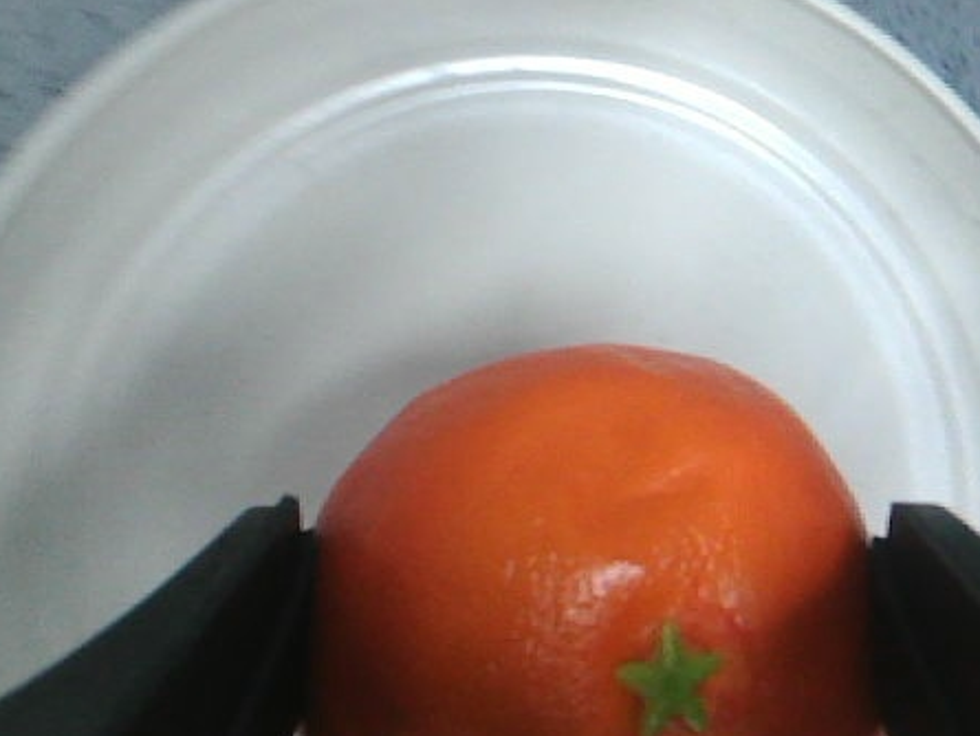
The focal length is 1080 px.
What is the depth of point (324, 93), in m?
0.183
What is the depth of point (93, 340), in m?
0.173
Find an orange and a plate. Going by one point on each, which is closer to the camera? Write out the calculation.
Orange: pixel (589, 697), depth ≈ 9.6 cm
Plate: pixel (428, 148), depth ≈ 19.4 cm
Compare the depths: 9.6 < 19.4
Closer to the camera: orange
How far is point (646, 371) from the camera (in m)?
0.120
